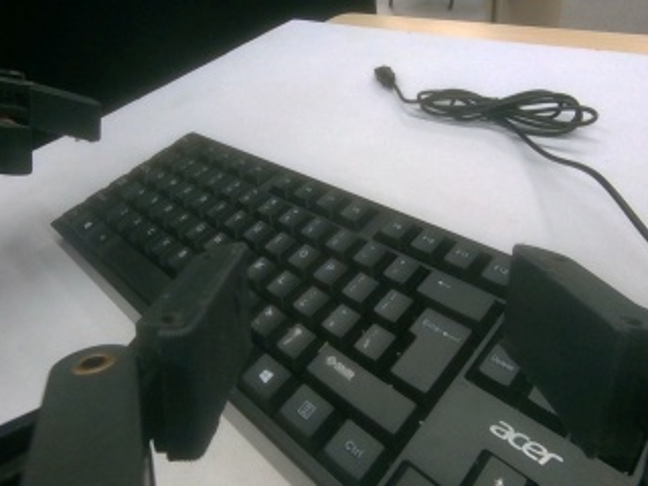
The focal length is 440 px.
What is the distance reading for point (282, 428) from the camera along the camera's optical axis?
0.168 m

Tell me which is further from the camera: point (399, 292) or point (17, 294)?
point (17, 294)

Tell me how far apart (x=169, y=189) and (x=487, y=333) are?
22.6cm

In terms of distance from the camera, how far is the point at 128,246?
270 mm

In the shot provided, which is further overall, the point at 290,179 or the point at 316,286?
the point at 290,179

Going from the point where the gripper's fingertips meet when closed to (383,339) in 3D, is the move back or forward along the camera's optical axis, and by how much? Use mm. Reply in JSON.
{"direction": "forward", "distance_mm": 69}

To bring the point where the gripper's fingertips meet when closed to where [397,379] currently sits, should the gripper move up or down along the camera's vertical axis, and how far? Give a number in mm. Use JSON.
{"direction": "down", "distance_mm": 46}

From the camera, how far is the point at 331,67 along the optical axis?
18.05 inches

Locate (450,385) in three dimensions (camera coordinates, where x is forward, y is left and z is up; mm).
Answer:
(164, -48, -54)

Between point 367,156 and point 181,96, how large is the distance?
0.264 m

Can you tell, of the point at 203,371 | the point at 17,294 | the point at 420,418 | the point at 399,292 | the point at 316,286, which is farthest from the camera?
the point at 17,294

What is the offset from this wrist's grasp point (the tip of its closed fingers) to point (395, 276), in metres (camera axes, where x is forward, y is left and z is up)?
(0.091, -0.021, -0.009)

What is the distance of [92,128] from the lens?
0.273 m

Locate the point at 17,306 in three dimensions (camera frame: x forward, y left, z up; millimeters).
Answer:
(279, 192, -40)

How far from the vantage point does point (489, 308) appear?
17.8cm

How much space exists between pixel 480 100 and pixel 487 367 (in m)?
0.228

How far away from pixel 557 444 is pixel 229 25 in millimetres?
623

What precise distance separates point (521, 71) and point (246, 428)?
0.352m

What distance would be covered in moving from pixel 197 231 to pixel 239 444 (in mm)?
126

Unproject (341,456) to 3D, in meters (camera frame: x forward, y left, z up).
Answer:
(0.152, -0.006, -0.074)

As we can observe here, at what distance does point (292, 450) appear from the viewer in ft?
0.532

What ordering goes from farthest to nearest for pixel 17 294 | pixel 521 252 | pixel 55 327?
pixel 17 294
pixel 55 327
pixel 521 252

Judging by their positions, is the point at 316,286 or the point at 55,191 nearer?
the point at 316,286

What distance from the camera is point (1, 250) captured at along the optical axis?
330 mm

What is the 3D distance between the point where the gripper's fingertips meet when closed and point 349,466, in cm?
8.0

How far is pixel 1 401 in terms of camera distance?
227 mm

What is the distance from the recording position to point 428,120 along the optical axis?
343 millimetres
